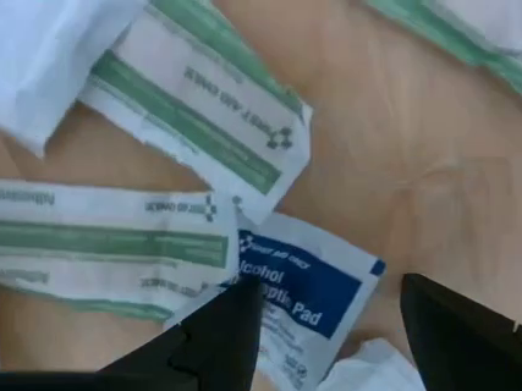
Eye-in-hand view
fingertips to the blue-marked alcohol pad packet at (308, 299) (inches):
0.3
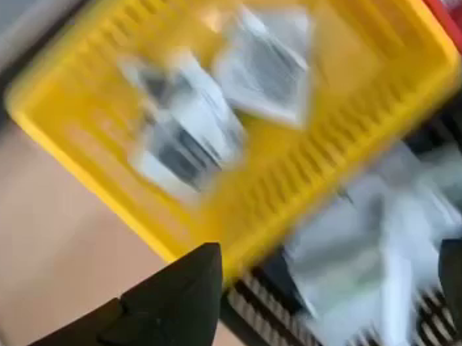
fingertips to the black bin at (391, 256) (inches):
4.6
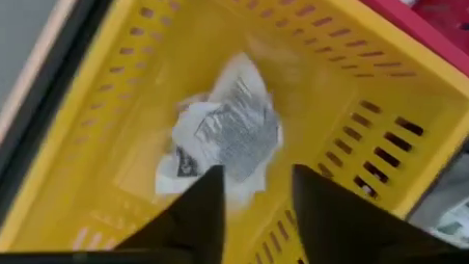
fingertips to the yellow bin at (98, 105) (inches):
2.2
